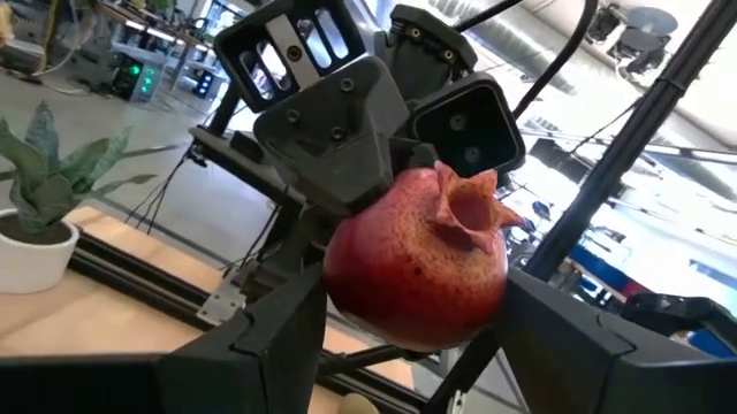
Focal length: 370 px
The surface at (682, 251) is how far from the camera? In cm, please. 414.7 centimeters
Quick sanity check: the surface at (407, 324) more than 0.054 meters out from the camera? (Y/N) Y
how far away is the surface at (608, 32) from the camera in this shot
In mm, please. 3147 millimeters
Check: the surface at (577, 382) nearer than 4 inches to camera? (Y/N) Y
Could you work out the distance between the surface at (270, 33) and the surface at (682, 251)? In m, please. 5.366 meters
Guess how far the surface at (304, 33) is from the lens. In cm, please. 15.6 centimeters
